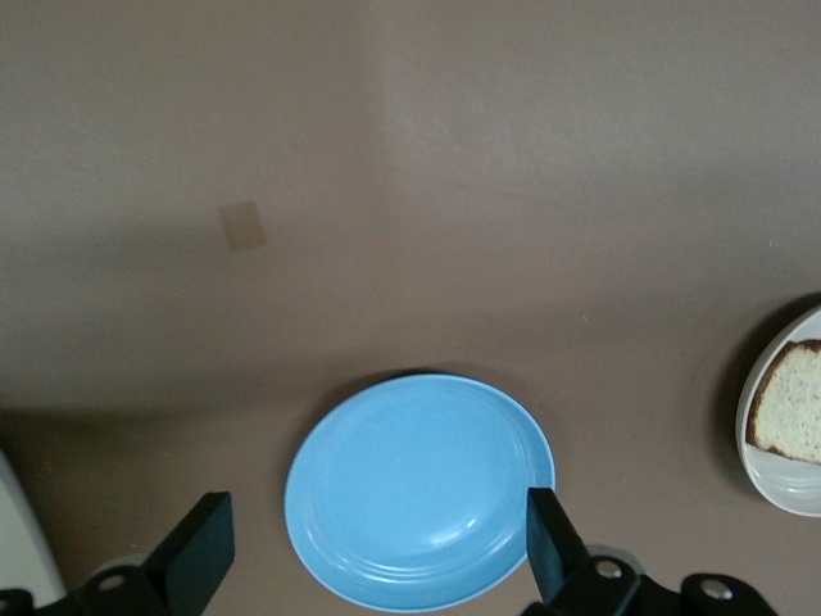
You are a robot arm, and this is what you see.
**Question:** Is the blue plate at (408, 481) outside the sphere of radius 9 centimeters centered on the gripper fingertips? Reply YES or NO.
**Answer:** YES

**Question:** left or right: which way does the bread slice go to reach the blue plate at (408, 481)?
**Answer:** left

